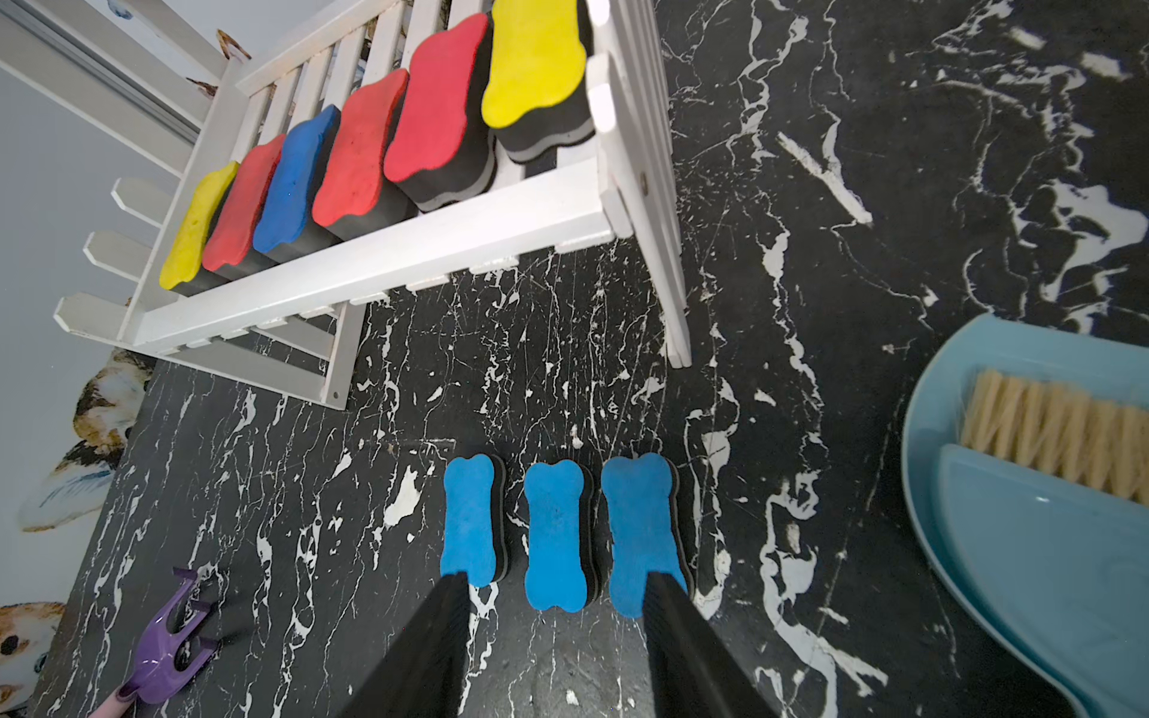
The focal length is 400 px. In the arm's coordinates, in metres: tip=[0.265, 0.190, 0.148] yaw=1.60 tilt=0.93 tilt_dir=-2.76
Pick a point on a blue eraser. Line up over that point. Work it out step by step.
Blue eraser: at (640, 482)
Where the gripper would land: (669, 566)
Offset right in the image ≈ -0.007 m
Offset up in the image ≈ 0.037 m
Image right, in the arm's axes = (cos(yaw), sin(yaw)) = (cos(1.60), sin(1.60)) = (-0.029, 1.000)
Image up, in the arm's axes = (-sin(yaw), cos(yaw)) = (-1.000, -0.029)
Move = offset right × image right + offset up × image up = -0.007 × (-0.029, 1.000) + 0.037 × (-1.000, -0.029) = (-0.037, -0.008) m
New position = tip + move = (0.265, 0.190) + (-0.037, -0.008) = (0.228, 0.182) m
Distance to move = √((-0.037)² + (-0.008)²) = 0.038 m
Lined up already (within 0.02 m)? 0.038 ≥ 0.02, so no
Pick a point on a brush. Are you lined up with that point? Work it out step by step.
Brush: at (1007, 417)
Where the gripper would land: (669, 566)
Offset right in the image ≈ 0.144 m
Offset up in the image ≈ 0.056 m
Image right, in the arm's axes = (cos(yaw), sin(yaw)) = (cos(1.60), sin(1.60)) = (-0.029, 1.000)
Image up, in the arm's axes = (-sin(yaw), cos(yaw)) = (-1.000, -0.029)
Move = offset right × image right + offset up × image up = 0.144 × (-0.029, 1.000) + 0.056 × (-1.000, -0.029) = (-0.060, 0.142) m
New position = tip + move = (0.265, 0.190) + (-0.060, 0.142) = (0.205, 0.332) m
Distance to move = √((-0.060)² + 0.142²) = 0.154 m
Lined up (within 0.02 m)? 0.154 ≥ 0.02, so no
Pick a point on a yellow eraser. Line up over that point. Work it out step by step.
Yellow eraser: at (181, 265)
Where the gripper would land: (669, 566)
Offset right in the image ≈ -0.202 m
Offset up in the image ≈ 0.130 m
Image right, in the arm's axes = (cos(yaw), sin(yaw)) = (cos(1.60), sin(1.60)) = (-0.029, 1.000)
Image up, in the arm's axes = (-sin(yaw), cos(yaw)) = (-1.000, -0.029)
Move = offset right × image right + offset up × image up = -0.202 × (-0.029, 1.000) + 0.130 × (-1.000, -0.029) = (-0.124, -0.206) m
New position = tip + move = (0.265, 0.190) + (-0.124, -0.206) = (0.141, -0.016) m
Distance to move = √((-0.124)² + (-0.206)²) = 0.240 m
Lined up already (within 0.02 m)? 0.240 ≥ 0.02, so no
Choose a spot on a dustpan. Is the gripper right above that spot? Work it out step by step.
Dustpan: at (1015, 542)
Where the gripper would land: (669, 566)
Offset right in the image ≈ 0.130 m
Offset up in the image ≈ 0.012 m
Image right, in the arm's axes = (cos(yaw), sin(yaw)) = (cos(1.60), sin(1.60)) = (-0.029, 1.000)
Image up, in the arm's axes = (-sin(yaw), cos(yaw)) = (-1.000, -0.029)
Move = offset right × image right + offset up × image up = 0.130 × (-0.029, 1.000) + 0.012 × (-1.000, -0.029) = (-0.016, 0.130) m
New position = tip + move = (0.265, 0.190) + (-0.016, 0.130) = (0.249, 0.320) m
Distance to move = √((-0.016)² + 0.130²) = 0.131 m
Lined up (within 0.02 m)? 0.131 ≥ 0.02, so no
